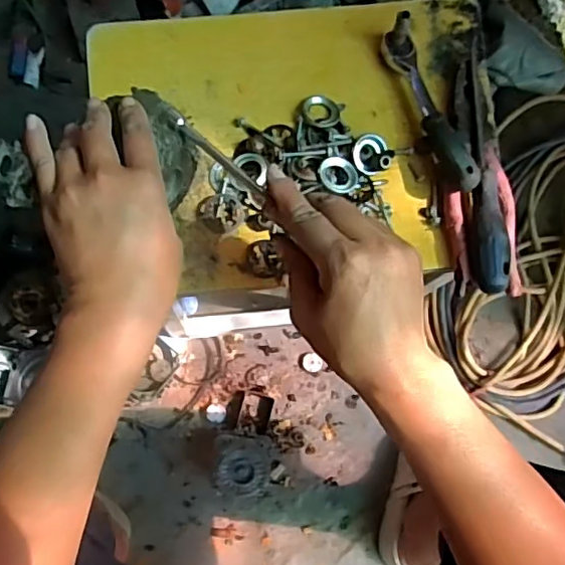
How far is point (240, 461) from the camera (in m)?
0.79
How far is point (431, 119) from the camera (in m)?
0.46
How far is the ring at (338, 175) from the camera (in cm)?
46.6
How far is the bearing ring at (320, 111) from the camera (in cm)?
48.3
